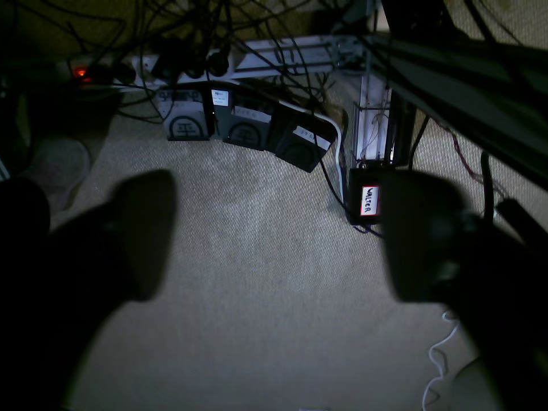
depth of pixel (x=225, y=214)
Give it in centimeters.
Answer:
About 83.9 cm.
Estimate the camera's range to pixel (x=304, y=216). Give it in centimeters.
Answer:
About 82.4 cm.
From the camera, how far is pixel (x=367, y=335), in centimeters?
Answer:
About 101.7 cm.
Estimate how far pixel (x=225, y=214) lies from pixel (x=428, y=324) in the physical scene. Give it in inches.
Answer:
About 29.2 in.
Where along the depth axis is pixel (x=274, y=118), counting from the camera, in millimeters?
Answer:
About 653 mm.
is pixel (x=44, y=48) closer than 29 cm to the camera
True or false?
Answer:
False.
